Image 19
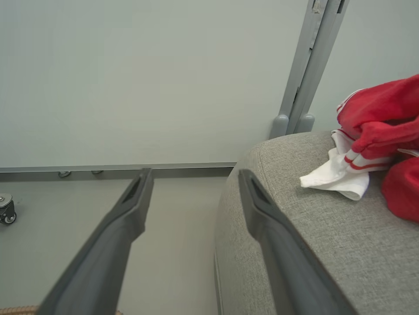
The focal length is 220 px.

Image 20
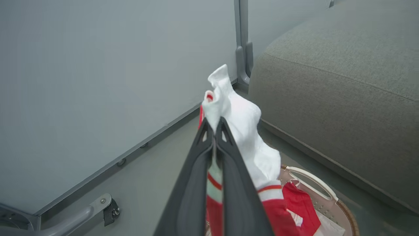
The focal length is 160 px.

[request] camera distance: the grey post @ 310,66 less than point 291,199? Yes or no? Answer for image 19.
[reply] No
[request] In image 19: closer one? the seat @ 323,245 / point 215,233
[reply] The seat @ 323,245
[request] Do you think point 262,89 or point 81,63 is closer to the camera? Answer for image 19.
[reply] Point 81,63
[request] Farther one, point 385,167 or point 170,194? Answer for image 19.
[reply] Point 170,194
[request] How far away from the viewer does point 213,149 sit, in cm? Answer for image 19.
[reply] 62.4 cm
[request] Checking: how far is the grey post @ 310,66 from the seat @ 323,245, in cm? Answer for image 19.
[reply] 45.4 cm
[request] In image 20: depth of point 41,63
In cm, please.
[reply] 33.8 cm
